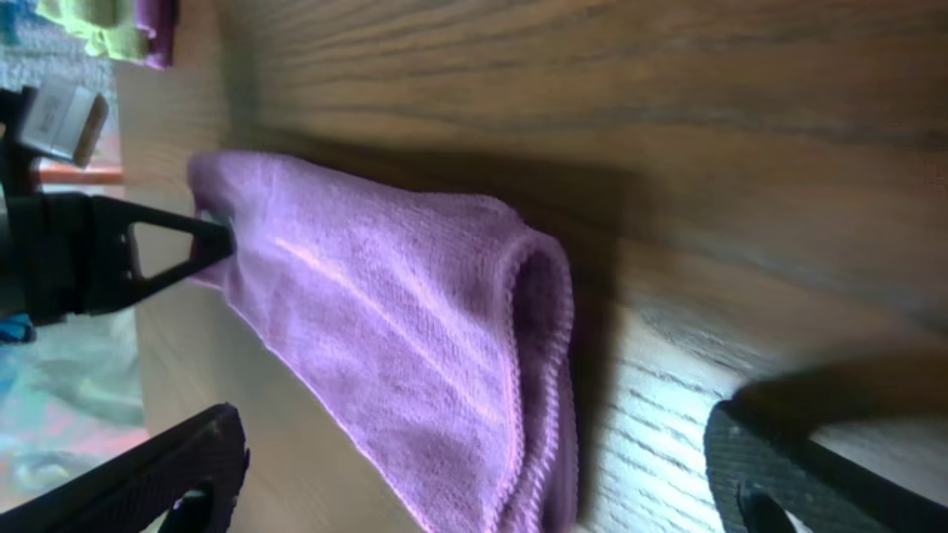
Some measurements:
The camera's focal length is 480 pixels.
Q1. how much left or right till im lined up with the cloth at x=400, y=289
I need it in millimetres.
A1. left: 22

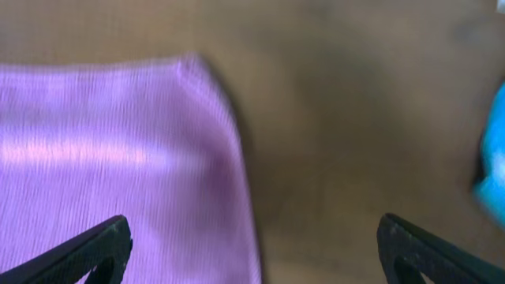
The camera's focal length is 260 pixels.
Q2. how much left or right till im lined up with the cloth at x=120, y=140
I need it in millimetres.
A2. left: 81

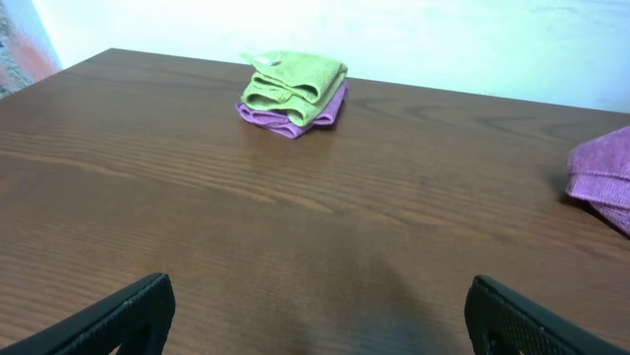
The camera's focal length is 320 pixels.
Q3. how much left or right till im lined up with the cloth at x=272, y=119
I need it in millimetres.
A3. left: 60

